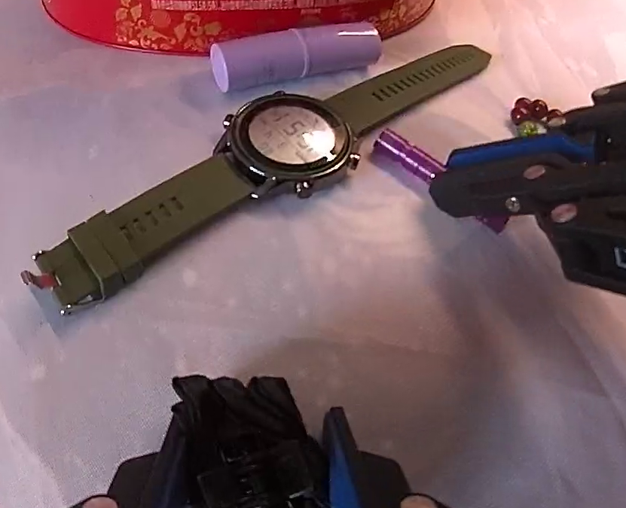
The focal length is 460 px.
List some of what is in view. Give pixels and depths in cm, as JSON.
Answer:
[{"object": "green digital watch", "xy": [293, 147], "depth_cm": 16.4}, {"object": "black bow hair clip", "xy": [248, 463], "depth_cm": 10.1}, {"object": "tube", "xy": [402, 155], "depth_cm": 17.5}]

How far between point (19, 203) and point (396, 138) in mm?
148

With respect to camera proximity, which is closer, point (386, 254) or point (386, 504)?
point (386, 504)

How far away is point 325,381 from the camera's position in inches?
5.26

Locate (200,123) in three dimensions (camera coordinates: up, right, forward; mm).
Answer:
(54, -44, 178)

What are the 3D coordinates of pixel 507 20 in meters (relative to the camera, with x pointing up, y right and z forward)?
(0.160, 0.134, 0.266)

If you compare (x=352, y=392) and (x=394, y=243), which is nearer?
(x=352, y=392)

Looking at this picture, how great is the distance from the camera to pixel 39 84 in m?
0.183

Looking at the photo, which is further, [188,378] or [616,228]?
[188,378]

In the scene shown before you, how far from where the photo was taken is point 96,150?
0.542ft

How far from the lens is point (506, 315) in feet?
0.504

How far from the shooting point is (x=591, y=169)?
10.6 cm

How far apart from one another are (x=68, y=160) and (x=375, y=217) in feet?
0.393

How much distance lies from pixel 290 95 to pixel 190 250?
74 millimetres

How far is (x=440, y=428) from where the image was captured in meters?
0.131

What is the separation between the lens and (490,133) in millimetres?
200

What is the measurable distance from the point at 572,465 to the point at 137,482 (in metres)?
0.139

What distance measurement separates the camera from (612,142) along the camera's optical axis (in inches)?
5.18
